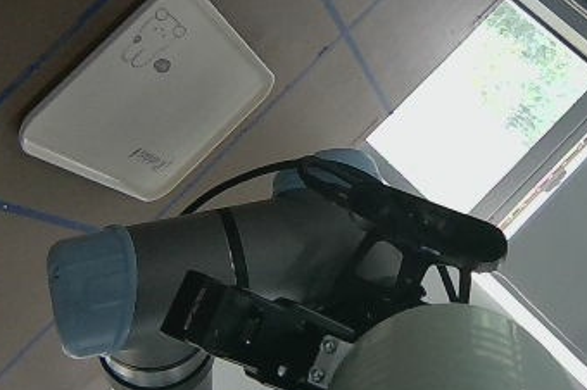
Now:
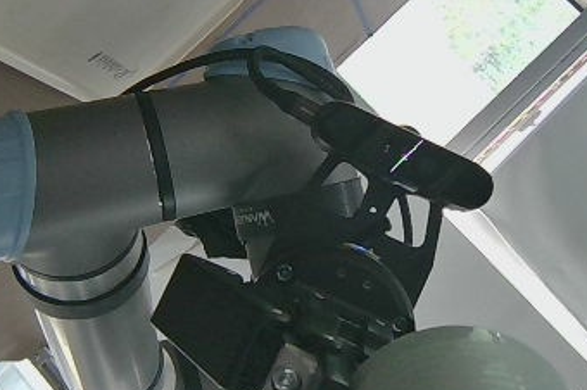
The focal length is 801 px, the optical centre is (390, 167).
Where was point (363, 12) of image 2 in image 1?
[382, 94]
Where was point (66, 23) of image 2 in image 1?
[109, 126]
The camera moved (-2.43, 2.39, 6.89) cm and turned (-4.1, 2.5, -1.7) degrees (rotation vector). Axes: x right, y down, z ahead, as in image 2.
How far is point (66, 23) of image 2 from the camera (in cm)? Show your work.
In image 1: (109, 126)
Lens distortion: small
With the camera's turn undone = (109, 126) rotated by (4.1, -2.5, 1.7) degrees = (69, 58)
Disparity in y = 58 − 23 = 35 px
Pixels from centre = 58 − 167 = -109 px
Depth = (focal length × move down − pixels from centre × move ahead) ÷ disparity = (801 × 2.39 − (-109) × 6.89) ÷ 35 = (1914.39 − (-751.01)) ÷ 35 = 2665.4 ÷ 35 = 76.2 cm
